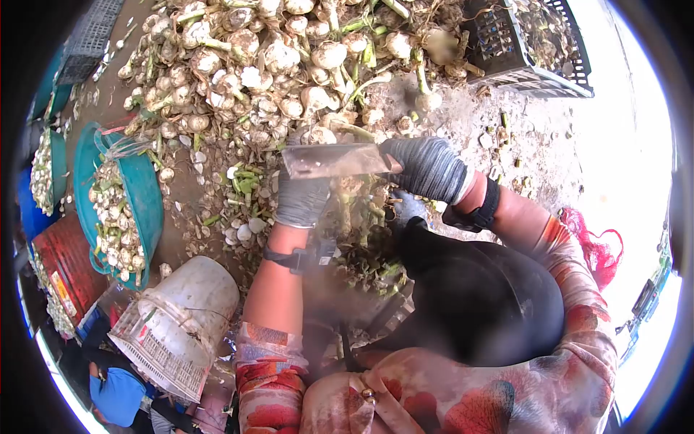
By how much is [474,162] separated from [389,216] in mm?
261

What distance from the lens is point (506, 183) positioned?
1.646 feet

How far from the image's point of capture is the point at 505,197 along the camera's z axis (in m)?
0.249

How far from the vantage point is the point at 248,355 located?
233mm

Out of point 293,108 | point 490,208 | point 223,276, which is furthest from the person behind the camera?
point 223,276

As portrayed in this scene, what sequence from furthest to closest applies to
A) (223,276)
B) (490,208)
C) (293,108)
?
1. (223,276)
2. (293,108)
3. (490,208)

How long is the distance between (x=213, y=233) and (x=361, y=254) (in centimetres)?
41.6

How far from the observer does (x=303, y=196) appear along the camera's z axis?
27.8cm

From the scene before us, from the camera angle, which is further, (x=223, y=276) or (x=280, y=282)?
(x=223, y=276)

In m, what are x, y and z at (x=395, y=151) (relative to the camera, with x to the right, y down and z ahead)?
(0.061, -0.092, 0.278)

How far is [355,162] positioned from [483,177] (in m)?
0.179

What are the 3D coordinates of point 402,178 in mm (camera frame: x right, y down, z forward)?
(74, -58, 294)

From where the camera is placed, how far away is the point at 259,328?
0.810 ft

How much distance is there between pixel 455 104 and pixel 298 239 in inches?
18.08

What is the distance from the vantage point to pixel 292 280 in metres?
0.284

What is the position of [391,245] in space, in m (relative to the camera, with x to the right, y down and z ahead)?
(0.103, 0.058, 0.525)

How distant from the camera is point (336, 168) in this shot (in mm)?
255

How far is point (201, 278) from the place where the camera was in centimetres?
49.4

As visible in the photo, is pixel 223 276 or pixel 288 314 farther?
pixel 223 276

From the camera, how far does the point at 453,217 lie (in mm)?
316

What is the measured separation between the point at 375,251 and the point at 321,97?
37.1cm

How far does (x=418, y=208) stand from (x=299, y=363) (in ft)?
1.294
